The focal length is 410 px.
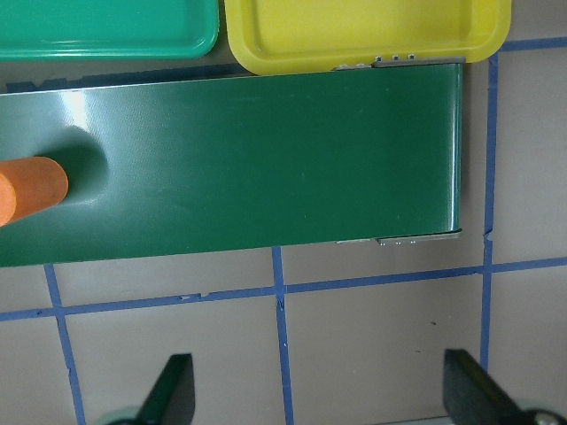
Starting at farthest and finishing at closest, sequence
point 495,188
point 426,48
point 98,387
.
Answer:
point 98,387, point 495,188, point 426,48

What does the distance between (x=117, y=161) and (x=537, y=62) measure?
42.3cm

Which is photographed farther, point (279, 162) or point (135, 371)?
point (135, 371)

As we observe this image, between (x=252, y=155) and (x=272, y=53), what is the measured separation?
115mm

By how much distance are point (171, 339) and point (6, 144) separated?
259mm

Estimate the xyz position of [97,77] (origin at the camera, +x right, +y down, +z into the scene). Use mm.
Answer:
(-184, -134, 403)

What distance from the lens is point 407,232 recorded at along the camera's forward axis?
0.378 meters

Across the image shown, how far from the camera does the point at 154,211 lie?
0.363m

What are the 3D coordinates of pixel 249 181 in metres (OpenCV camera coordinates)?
(-0.031, -0.029, 0.362)

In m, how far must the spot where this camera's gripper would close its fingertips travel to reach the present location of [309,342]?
0.332

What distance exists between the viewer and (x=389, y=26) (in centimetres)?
40.5

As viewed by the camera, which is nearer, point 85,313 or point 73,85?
point 73,85

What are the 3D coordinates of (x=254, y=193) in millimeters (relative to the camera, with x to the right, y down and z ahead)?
(-26, -18, 364)

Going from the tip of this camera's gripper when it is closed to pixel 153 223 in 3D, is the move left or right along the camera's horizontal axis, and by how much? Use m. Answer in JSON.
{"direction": "left", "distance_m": 0.128}

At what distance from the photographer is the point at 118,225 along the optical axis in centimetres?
36.4

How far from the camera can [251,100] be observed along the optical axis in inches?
13.69

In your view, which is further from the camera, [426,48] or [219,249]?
[426,48]

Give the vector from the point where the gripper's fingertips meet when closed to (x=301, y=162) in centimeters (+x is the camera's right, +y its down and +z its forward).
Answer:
(0.3, -10.3, 20.1)

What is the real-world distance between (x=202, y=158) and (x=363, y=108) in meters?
0.146

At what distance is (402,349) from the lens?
1.602ft

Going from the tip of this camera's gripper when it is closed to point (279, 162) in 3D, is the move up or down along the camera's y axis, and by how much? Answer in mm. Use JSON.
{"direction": "up", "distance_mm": 103}

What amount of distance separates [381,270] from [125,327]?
0.295m

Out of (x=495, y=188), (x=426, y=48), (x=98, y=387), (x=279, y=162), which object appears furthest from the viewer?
(x=98, y=387)

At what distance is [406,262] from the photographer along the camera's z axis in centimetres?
46.3

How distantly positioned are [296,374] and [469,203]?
27.9cm

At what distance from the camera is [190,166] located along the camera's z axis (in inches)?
14.05

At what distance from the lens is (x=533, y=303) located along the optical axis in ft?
1.588
